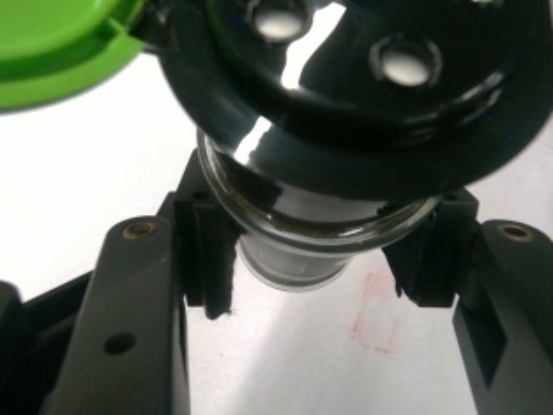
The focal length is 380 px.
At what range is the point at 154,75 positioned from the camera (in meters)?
0.28

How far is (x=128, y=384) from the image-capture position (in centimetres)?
4.8

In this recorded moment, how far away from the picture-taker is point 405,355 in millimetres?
227

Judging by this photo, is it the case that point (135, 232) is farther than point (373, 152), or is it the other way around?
point (135, 232)

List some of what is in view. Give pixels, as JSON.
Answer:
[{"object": "small glass jar", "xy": [295, 251]}]

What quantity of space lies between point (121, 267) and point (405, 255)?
68 mm

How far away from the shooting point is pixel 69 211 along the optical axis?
0.24m

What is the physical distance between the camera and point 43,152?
10.05 inches

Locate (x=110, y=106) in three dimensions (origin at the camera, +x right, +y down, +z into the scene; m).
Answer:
(-0.116, -0.070, 0.268)

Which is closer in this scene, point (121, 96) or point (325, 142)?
point (325, 142)

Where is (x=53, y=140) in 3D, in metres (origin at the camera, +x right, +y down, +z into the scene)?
(-0.150, -0.045, 0.258)

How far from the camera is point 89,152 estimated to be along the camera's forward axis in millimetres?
257

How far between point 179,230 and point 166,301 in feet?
0.10

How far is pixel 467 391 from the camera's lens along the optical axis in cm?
22.2

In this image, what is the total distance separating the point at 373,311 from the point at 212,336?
98 millimetres

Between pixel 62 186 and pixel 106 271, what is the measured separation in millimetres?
212

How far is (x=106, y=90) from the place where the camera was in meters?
0.27

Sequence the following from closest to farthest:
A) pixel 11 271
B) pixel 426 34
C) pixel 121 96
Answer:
pixel 426 34 → pixel 11 271 → pixel 121 96
